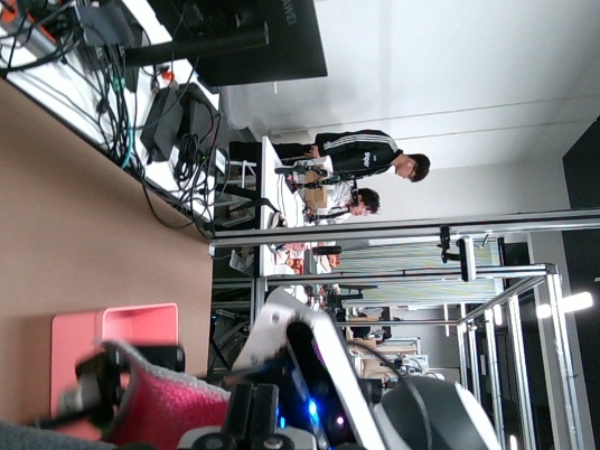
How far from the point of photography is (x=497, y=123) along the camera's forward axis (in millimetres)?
3579

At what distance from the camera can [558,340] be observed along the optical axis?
1.65 meters

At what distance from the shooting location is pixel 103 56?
2.683 ft

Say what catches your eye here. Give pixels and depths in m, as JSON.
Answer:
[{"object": "cloth", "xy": [161, 404], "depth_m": 0.180}]

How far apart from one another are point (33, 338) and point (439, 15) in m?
2.80

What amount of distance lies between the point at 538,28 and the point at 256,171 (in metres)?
2.04

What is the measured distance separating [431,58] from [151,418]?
3195 millimetres

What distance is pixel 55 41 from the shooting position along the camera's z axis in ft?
2.24

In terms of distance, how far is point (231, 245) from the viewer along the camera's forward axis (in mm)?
1284

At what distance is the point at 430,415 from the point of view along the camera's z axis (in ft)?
0.88

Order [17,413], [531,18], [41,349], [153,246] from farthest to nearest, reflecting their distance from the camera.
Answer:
1. [531,18]
2. [153,246]
3. [41,349]
4. [17,413]

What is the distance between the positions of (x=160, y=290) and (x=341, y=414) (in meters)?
0.90

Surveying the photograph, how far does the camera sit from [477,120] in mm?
3555

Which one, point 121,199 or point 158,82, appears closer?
point 121,199

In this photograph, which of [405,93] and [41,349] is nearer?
[41,349]

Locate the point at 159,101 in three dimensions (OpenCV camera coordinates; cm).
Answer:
(-33.2, -29.1, 102.3)

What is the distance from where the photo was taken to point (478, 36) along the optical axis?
2821mm

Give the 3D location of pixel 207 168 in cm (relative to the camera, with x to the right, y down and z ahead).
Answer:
(-25.6, -15.6, 120.0)
